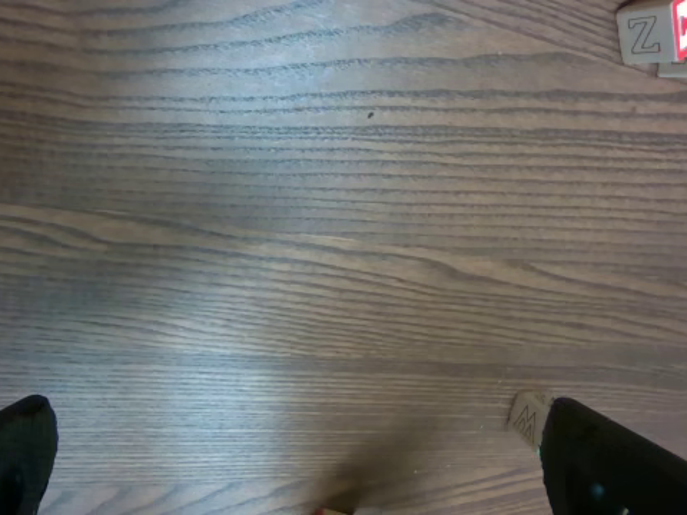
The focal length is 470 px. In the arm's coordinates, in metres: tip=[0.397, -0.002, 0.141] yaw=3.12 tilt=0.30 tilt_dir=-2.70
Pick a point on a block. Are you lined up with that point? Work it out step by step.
Block: pixel (667, 27)
Where the gripper would land: (211, 233)
Gap right in the image ≈ 0.226 m
Gap up in the image ≈ 0.100 m
Image right, in the arm's axes = (cos(yaw), sin(yaw)) = (cos(3.12), sin(3.12)) = (-1.000, 0.022)
Image up, in the arm's axes = (-sin(yaw), cos(yaw)) = (-0.022, -1.000)
Move = gap right × image right + gap up × image up = 0.226 × (-1.000, 0.022) + 0.100 × (-0.022, -1.000) = (-0.228, -0.095) m
Goal = tip + move = (0.397, -0.002) + (-0.228, -0.095) = (0.169, -0.097) m
Distance to move = √((-0.228)² + (-0.095)²) = 0.247 m
Lined up (within 0.02 m)? 0.247 ≥ 0.02, so no
